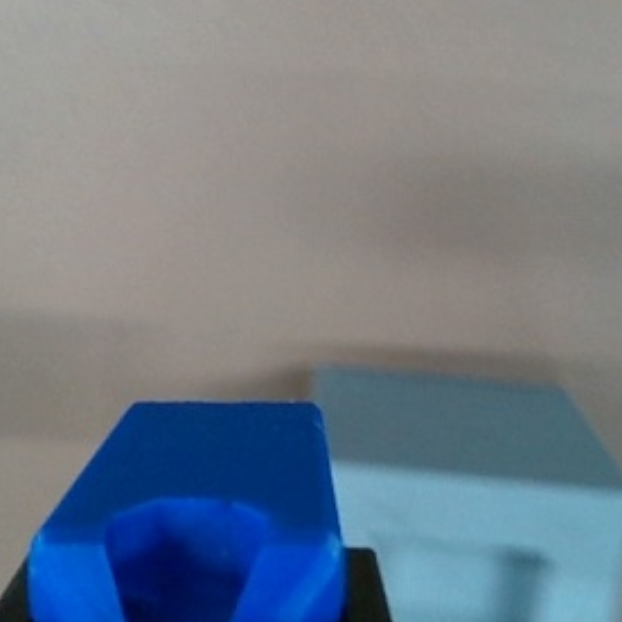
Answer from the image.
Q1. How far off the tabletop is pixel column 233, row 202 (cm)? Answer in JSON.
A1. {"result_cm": 0.0}

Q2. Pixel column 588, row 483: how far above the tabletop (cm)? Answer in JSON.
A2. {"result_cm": 7.5}

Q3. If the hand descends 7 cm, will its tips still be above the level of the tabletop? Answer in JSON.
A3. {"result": true}

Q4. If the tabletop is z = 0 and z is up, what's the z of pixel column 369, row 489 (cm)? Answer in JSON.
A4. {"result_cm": 7.8}

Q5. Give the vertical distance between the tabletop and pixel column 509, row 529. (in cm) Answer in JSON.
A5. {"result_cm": 7.8}

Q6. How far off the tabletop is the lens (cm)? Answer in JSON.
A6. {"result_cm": 29.3}

